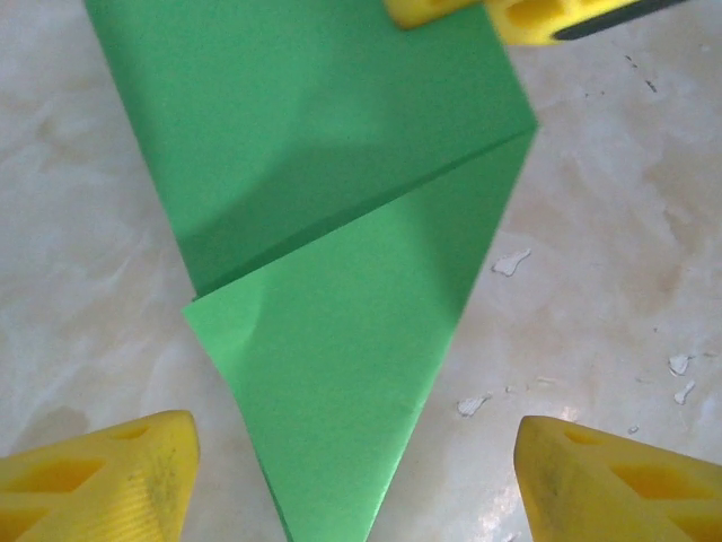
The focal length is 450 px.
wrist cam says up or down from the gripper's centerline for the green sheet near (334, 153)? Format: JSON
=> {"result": "up"}
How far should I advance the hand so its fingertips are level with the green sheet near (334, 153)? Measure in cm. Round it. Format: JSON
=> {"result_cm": 3}
